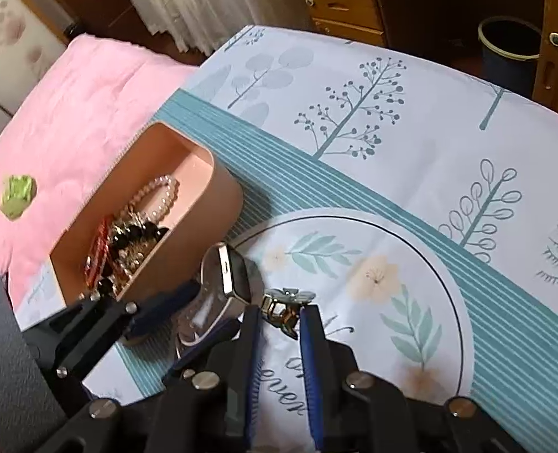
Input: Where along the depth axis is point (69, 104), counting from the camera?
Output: 93.6 centimeters
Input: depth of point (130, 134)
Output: 63.8 centimeters
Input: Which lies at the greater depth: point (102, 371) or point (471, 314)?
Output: point (102, 371)
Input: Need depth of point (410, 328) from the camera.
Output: 17.7 centimeters
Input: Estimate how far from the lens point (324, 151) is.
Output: 25.6 centimeters
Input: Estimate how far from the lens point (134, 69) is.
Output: 79.9 centimeters
